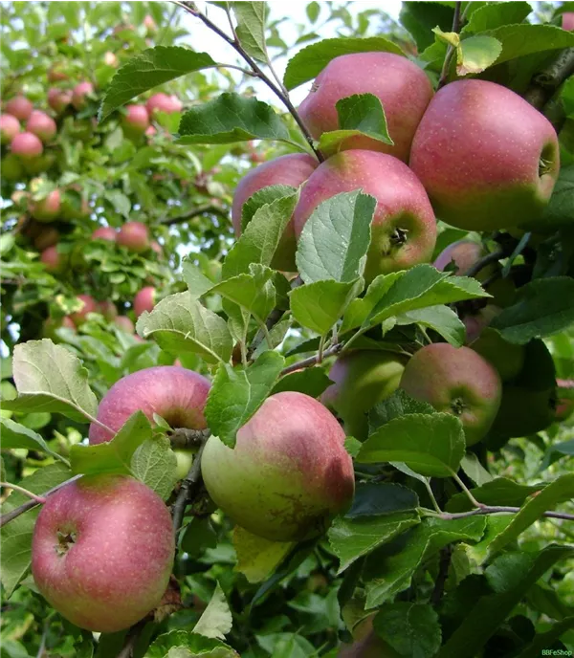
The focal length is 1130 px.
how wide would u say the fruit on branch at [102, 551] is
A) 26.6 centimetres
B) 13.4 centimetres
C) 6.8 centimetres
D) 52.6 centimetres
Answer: C
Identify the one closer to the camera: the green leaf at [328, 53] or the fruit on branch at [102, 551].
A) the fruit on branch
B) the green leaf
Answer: A
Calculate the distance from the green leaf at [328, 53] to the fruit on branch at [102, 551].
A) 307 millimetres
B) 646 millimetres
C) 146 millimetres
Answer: A
